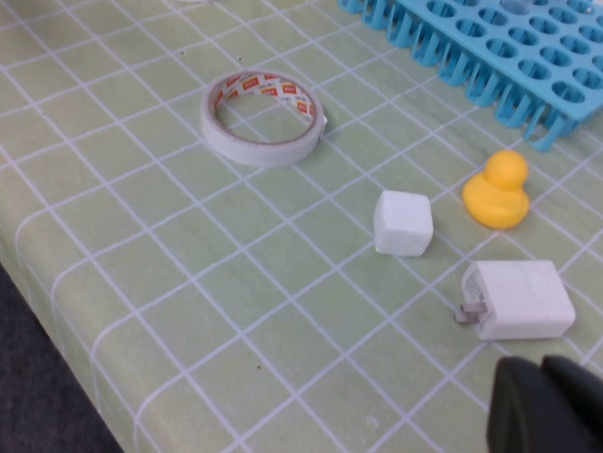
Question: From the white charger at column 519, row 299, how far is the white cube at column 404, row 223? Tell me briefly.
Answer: 0.086m

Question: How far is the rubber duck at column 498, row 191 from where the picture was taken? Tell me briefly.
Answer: Somewhere near 0.437m.

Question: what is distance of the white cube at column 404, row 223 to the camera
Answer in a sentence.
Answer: It's 0.399m away.

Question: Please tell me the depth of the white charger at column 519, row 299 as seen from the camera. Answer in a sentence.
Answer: That's 0.372m.

